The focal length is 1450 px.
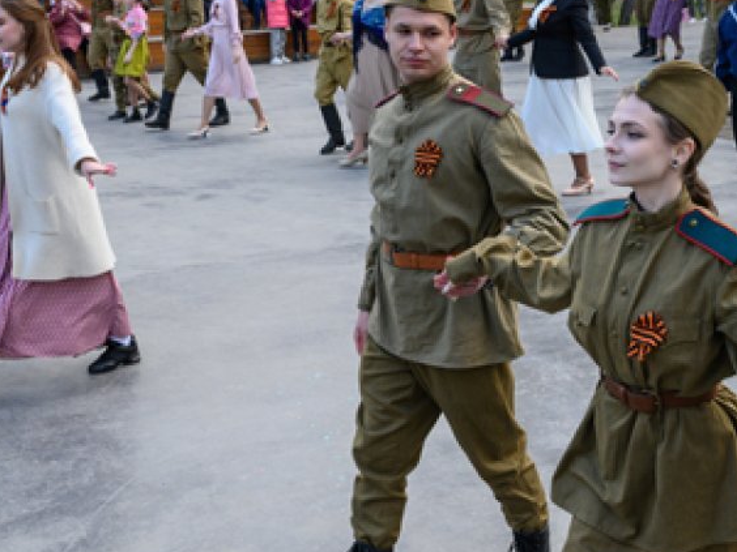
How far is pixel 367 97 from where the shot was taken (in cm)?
1295

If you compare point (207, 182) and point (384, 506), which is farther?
point (207, 182)

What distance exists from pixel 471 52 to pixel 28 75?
639cm

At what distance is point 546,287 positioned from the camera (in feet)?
11.1

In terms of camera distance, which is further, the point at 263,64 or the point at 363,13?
the point at 263,64

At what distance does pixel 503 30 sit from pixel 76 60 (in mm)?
12084

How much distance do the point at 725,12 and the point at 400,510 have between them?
266 inches

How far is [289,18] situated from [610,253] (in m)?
22.9

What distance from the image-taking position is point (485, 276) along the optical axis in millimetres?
3502

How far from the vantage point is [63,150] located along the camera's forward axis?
682 cm

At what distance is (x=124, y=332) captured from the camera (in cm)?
726

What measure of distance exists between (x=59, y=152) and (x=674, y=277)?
4347mm

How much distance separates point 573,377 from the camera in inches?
266

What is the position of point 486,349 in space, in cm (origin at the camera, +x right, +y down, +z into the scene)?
(33, 20, 405)

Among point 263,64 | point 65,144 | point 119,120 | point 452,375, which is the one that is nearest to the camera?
point 452,375

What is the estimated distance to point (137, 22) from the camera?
16962 millimetres

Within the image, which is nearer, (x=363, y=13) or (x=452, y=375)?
(x=452, y=375)

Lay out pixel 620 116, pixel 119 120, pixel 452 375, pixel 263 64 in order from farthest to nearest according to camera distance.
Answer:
pixel 263 64, pixel 119 120, pixel 452 375, pixel 620 116

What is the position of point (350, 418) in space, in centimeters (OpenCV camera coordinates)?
(-8, 63, 637)

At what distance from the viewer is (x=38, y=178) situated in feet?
22.3

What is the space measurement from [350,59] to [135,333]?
286 inches

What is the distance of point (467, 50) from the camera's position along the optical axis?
1249 cm

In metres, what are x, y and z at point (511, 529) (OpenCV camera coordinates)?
(0.44, 0.78, 4.43)
